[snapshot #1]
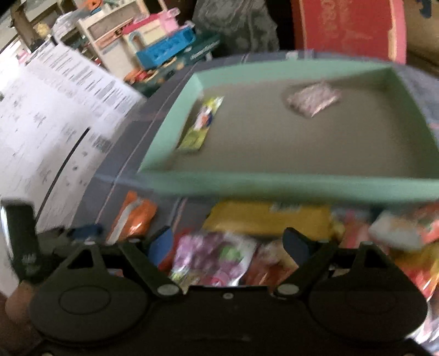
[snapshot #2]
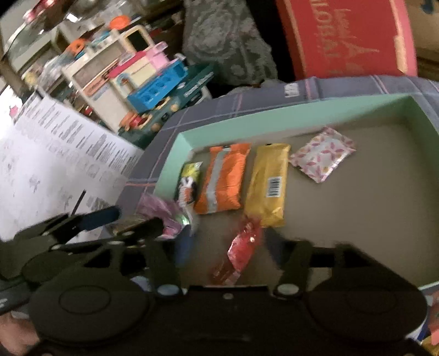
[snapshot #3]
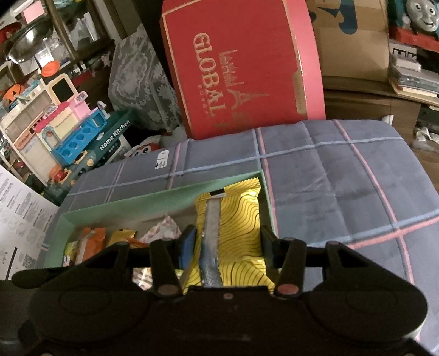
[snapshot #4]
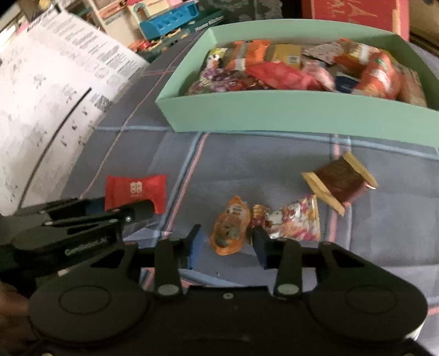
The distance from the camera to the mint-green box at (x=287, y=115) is 19.7 cm.
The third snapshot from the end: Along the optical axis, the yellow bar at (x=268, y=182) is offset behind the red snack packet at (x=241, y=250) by 4.6 cm.
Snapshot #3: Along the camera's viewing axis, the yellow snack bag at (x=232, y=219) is 14.2 cm out.
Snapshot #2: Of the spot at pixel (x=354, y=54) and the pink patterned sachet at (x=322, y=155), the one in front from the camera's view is the pink patterned sachet at (x=322, y=155).
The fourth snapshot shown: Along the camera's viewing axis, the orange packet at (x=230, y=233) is 14.0 cm out.
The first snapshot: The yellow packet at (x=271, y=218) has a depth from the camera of 20.6 cm.
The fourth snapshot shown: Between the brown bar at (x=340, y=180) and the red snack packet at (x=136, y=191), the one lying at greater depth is the red snack packet.
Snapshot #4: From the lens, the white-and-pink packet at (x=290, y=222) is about 15.5 cm away.
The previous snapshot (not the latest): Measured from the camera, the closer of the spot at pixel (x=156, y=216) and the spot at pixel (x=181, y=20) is the spot at pixel (x=156, y=216).
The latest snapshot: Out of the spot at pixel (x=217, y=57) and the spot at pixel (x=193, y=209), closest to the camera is the spot at pixel (x=193, y=209).
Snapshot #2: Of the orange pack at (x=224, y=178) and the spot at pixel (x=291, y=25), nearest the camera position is the orange pack at (x=224, y=178).
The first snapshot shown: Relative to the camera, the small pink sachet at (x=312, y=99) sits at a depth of 29.2 cm.
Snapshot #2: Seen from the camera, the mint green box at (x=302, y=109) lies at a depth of 25.8 cm.
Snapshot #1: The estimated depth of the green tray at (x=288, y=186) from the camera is 19.5 cm.
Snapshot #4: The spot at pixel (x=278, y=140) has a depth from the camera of 21.7 cm.
